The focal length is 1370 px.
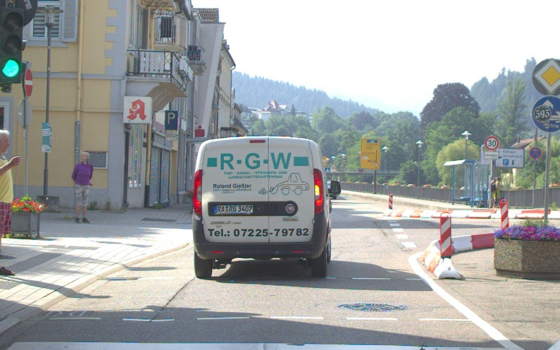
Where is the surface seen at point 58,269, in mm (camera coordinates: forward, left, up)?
(18622, 3017, -1280)

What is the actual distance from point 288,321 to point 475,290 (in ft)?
13.7

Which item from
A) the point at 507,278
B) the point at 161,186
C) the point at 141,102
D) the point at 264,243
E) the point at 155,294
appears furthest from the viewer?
the point at 161,186

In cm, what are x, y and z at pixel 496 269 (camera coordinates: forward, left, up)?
(2000, -315, -137)

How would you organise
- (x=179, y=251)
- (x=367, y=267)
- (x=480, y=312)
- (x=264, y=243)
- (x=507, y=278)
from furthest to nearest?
(x=179, y=251) > (x=367, y=267) > (x=507, y=278) > (x=264, y=243) > (x=480, y=312)

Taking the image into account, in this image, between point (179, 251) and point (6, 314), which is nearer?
point (6, 314)

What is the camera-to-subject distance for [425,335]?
12.0 meters

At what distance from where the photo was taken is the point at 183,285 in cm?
1675

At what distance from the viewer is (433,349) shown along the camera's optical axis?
438 inches

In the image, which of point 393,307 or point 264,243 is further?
point 264,243

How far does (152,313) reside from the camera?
13681 mm

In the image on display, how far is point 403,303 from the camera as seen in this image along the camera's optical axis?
48.5ft

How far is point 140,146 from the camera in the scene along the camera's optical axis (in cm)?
4308

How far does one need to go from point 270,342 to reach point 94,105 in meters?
30.9

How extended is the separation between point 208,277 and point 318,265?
146 centimetres

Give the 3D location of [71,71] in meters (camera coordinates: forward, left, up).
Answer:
(41.47, 6.32, 3.11)

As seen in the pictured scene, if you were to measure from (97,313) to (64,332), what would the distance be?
1.90 metres

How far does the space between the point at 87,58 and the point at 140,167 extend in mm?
3856

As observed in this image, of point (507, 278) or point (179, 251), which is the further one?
point (179, 251)

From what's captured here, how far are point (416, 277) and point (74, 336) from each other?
299 inches

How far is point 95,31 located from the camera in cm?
4147

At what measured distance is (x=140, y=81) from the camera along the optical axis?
41.9m

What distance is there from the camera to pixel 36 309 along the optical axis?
13.6 m
